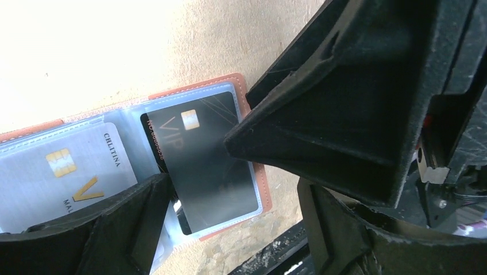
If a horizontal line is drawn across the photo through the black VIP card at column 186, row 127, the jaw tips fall below it.
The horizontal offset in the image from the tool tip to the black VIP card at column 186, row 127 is 2.7 cm to the left.
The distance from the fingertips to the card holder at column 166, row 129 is 4.9 cm.
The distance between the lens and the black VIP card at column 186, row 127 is 14.2 cm.
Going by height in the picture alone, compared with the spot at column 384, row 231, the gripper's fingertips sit higher.
